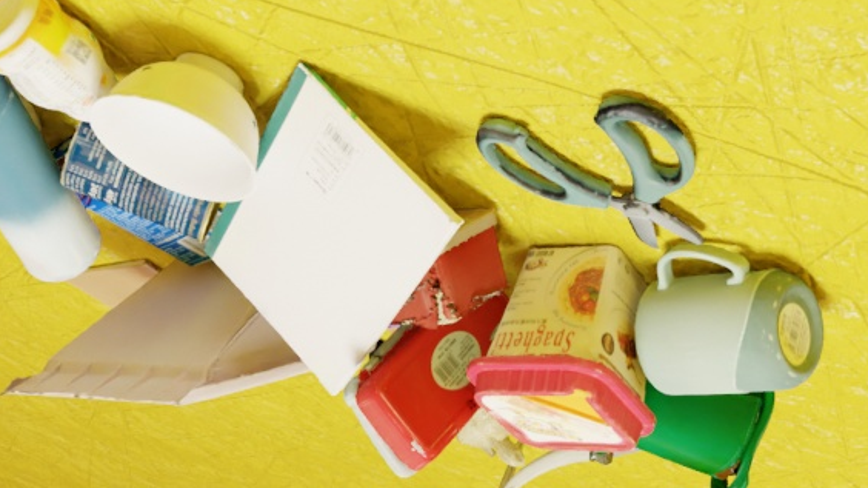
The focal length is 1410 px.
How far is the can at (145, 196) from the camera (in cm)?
102.7
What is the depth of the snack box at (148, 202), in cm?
115.2
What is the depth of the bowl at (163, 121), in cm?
94.2
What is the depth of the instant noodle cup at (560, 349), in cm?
101.5
